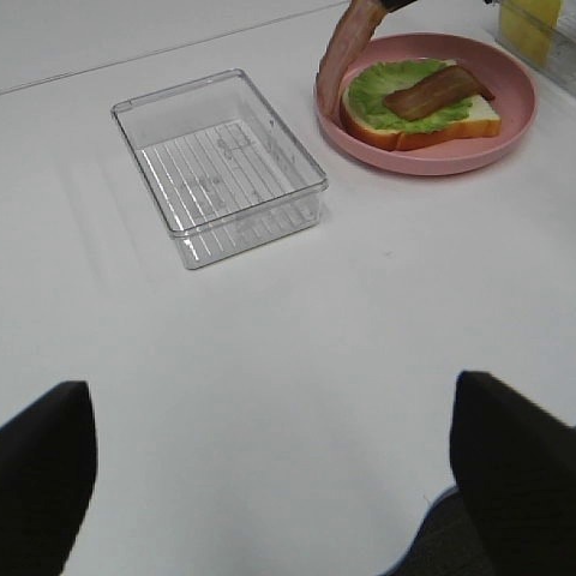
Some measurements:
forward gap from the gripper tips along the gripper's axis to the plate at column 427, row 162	408 millimeters
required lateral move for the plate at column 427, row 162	right
